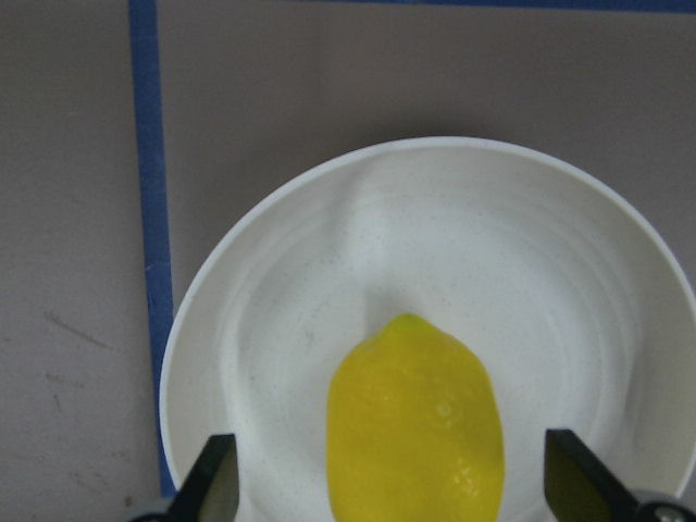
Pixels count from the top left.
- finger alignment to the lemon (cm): 1 to the right and 1 up
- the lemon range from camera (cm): 15
